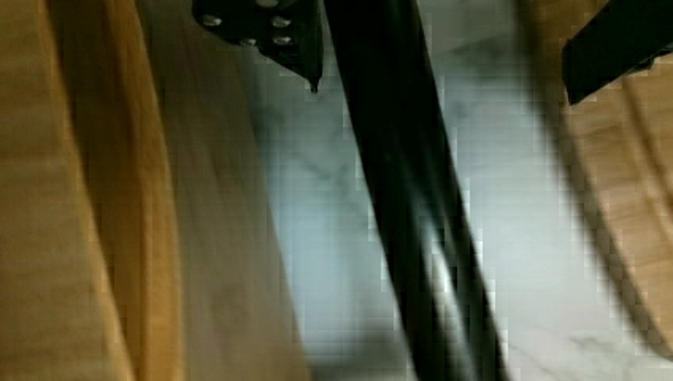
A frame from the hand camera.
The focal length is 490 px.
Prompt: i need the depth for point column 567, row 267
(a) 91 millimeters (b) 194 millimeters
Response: (b) 194 millimeters

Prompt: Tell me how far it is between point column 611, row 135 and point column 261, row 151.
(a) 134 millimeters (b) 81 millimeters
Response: (a) 134 millimeters

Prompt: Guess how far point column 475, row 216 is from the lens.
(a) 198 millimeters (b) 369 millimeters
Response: (a) 198 millimeters

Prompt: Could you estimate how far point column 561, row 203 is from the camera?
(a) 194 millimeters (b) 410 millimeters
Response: (a) 194 millimeters

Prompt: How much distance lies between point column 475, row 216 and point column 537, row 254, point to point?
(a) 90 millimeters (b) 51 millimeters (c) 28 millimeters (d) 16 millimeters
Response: (c) 28 millimeters

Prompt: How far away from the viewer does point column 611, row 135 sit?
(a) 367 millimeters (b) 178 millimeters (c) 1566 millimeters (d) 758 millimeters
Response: (b) 178 millimeters

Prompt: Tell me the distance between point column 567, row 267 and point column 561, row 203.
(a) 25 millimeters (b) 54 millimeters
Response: (a) 25 millimeters

